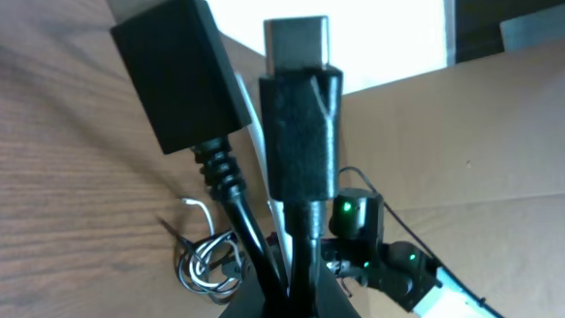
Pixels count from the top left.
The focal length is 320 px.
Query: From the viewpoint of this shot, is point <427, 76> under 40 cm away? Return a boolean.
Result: false
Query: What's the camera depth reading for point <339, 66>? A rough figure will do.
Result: 81 cm
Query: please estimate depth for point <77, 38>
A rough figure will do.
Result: 33 cm
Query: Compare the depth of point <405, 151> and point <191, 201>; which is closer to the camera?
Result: point <191, 201>
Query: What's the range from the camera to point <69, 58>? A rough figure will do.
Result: 32 cm
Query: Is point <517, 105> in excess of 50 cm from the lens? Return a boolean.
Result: true
